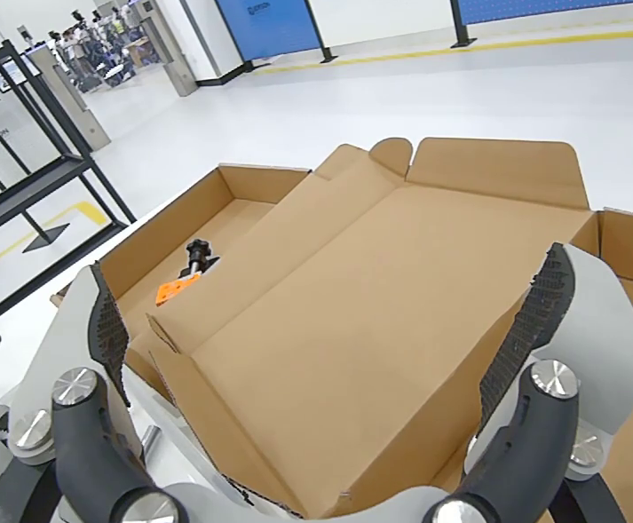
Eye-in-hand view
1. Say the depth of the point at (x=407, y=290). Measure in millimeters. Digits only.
352
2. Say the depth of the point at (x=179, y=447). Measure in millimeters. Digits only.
382
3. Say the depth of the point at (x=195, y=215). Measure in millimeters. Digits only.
680
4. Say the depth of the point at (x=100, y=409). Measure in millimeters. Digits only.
79
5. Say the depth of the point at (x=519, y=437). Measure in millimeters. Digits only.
72
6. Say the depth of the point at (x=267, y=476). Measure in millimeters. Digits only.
264
